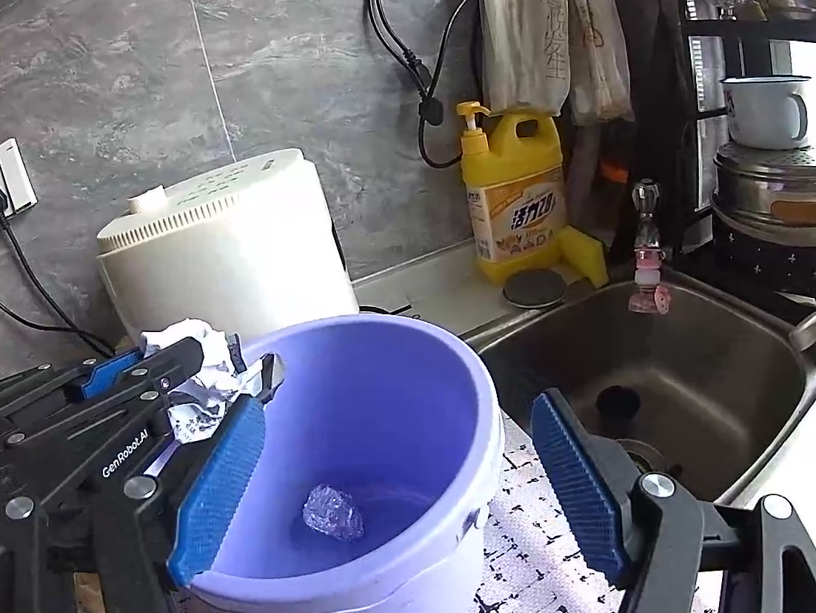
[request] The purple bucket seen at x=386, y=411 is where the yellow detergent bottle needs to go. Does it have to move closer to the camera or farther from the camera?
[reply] closer
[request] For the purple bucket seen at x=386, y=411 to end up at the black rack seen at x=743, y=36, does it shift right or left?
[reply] right
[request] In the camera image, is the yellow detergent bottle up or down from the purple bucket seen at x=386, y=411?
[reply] up
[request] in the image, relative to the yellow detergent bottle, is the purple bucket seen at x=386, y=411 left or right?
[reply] left
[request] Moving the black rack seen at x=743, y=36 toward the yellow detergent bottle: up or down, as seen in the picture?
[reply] down
